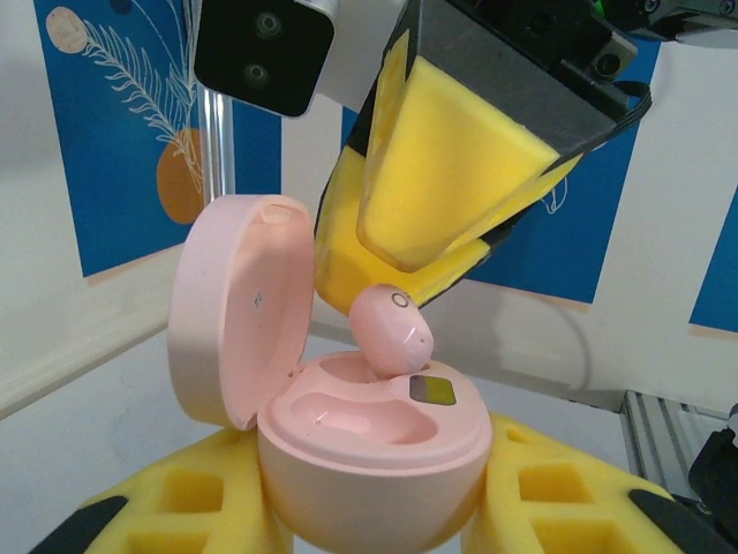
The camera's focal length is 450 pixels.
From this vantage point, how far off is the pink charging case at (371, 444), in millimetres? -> 63mm
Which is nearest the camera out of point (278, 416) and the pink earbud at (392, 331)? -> Point (278, 416)
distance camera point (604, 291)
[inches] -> 25.6in
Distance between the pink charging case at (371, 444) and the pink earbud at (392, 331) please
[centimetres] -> 3.0cm
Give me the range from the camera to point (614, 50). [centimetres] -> 12.6cm
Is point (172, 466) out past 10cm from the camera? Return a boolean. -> False
